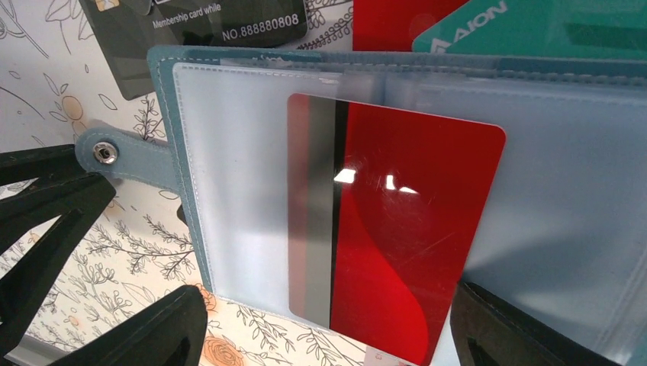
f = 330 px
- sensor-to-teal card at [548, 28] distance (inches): 2.7
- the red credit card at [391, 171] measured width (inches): 2.1
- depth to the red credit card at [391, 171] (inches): 3.3
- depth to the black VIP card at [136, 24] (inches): 4.5
